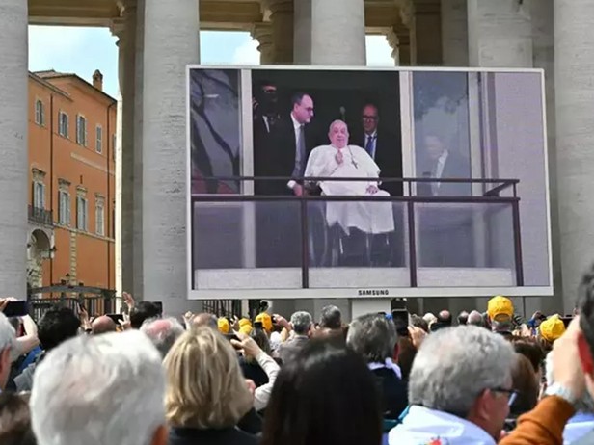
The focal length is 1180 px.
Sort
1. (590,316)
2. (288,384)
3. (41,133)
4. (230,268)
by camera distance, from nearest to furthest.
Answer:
(590,316), (288,384), (230,268), (41,133)

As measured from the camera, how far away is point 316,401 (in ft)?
11.5

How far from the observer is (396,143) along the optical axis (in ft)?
84.5

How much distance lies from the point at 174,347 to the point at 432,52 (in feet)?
111

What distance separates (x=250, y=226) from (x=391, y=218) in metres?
2.96

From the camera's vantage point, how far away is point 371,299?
24.4 metres

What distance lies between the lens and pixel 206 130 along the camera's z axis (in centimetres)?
2518

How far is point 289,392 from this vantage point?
141 inches

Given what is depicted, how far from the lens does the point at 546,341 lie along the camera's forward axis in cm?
1025

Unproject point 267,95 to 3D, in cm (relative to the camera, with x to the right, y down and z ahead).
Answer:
(-63, -272, 2533)

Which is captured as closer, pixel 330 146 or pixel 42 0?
pixel 330 146

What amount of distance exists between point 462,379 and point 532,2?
2833cm

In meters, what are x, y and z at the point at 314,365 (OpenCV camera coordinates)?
(0.05, 0.44, 3.59)

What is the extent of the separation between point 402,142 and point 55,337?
18.2 m

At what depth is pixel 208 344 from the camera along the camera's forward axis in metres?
4.96

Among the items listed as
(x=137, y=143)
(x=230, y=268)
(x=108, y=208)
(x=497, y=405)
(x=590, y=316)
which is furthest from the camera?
(x=108, y=208)

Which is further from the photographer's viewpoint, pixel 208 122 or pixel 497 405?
pixel 208 122

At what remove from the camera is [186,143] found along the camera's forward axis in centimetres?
2526

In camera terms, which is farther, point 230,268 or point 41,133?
point 41,133

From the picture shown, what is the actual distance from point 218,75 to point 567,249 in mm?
9432

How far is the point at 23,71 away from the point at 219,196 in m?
6.70

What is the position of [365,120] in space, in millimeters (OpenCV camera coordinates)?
(1499, -2212, 25674)

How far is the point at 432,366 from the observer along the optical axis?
4587mm
